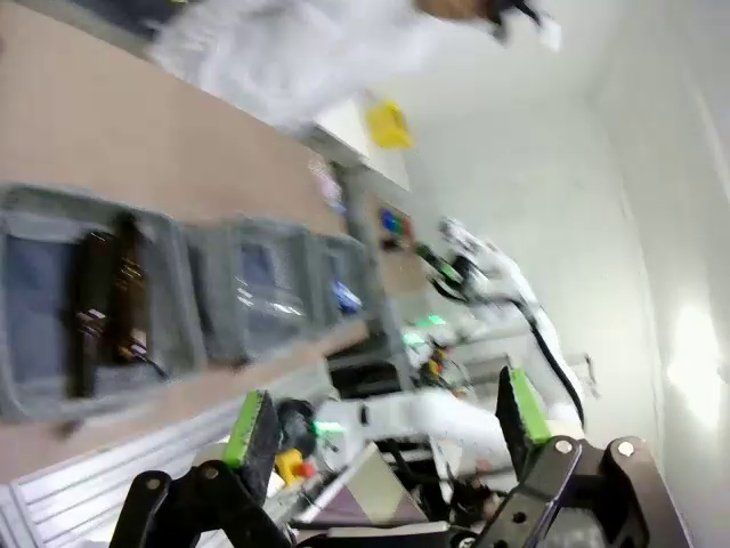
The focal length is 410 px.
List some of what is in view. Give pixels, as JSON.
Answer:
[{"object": "black cable", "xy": [561, 372]}]

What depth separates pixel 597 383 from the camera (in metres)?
3.521

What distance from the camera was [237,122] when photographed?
0.833 m

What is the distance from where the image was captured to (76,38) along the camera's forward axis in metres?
0.434

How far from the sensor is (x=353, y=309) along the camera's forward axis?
3.791 feet

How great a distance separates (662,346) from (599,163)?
1.817 m

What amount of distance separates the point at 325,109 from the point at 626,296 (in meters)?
3.529

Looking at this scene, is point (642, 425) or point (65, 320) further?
point (642, 425)

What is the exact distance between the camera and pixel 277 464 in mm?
900

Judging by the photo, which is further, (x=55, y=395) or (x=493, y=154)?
(x=493, y=154)

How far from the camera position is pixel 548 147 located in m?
3.582

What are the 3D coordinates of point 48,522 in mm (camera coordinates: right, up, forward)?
(-443, -338, 378)

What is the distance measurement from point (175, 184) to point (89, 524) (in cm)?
56.4

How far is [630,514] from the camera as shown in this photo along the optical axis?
0.072m

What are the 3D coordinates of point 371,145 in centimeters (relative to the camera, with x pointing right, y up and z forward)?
(4.2, 82.8, 243.5)

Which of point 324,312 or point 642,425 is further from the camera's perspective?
point 642,425

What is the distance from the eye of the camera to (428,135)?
4003 mm

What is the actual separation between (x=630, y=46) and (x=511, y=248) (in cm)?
221.4
